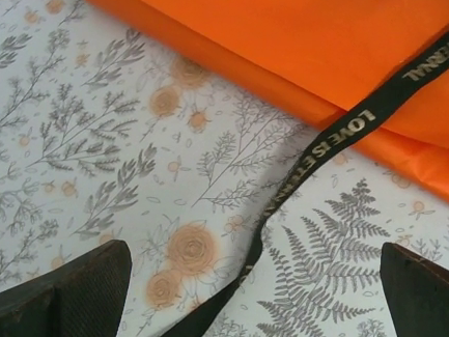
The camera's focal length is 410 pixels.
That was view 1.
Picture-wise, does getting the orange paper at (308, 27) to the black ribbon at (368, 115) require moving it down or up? down
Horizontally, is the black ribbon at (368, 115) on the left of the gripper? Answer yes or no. No.
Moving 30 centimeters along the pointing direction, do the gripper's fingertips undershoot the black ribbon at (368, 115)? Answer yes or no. No.
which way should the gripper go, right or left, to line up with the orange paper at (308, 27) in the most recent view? right
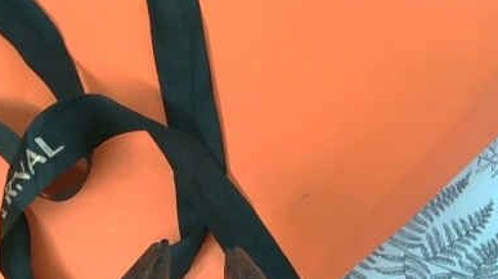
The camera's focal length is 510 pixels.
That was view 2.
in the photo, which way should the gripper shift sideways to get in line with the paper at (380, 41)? right
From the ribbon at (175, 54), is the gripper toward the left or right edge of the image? right
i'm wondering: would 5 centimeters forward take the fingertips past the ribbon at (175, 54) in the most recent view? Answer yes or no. No.
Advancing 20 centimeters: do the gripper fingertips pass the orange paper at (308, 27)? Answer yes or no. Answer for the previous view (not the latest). No.
